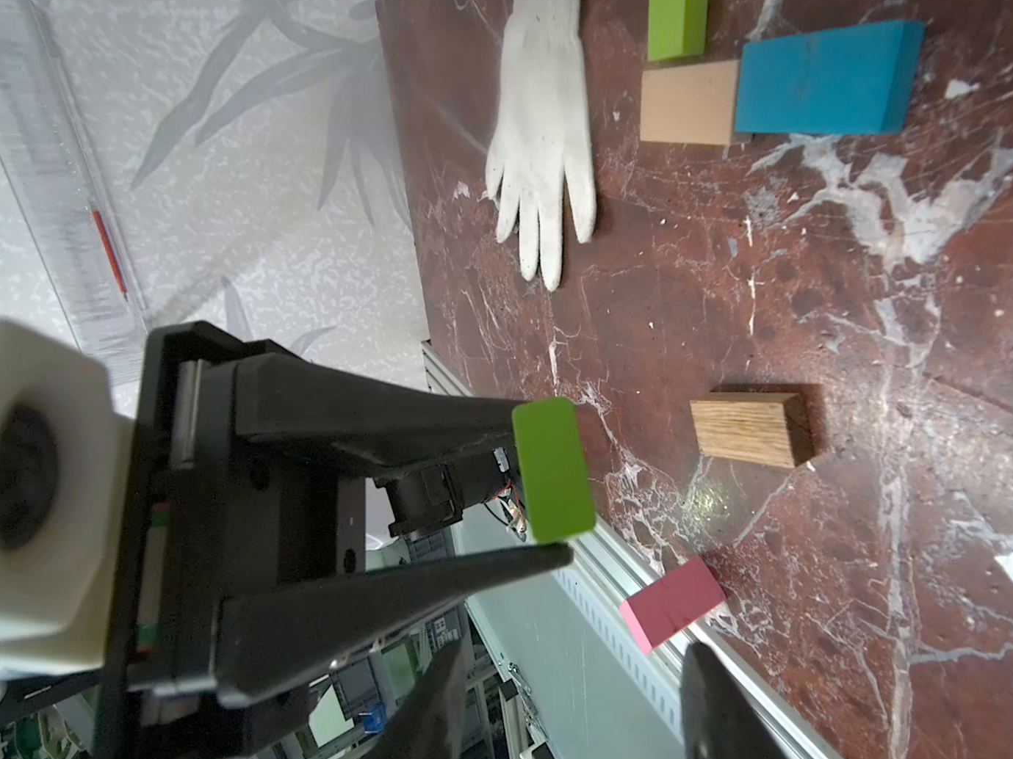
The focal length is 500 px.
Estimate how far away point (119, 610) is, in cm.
10.9
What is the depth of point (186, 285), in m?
0.638
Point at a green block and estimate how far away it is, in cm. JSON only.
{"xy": [554, 481], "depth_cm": 11.1}
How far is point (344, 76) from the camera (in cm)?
64.9
